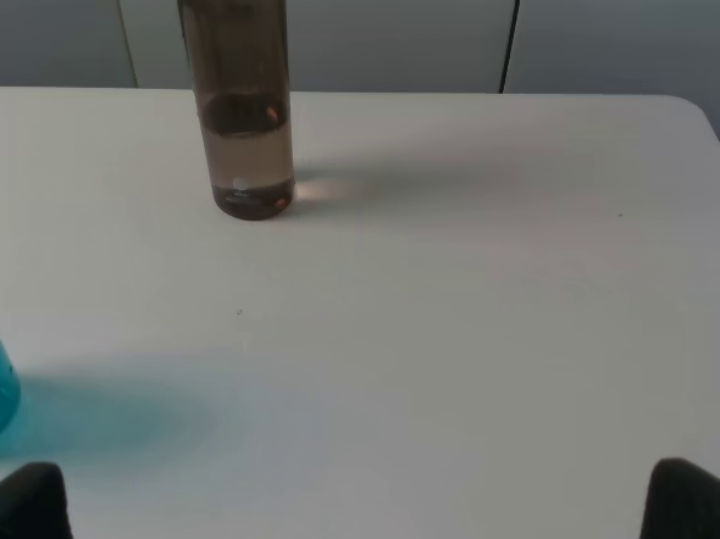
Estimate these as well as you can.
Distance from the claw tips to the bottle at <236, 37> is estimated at 373 mm.
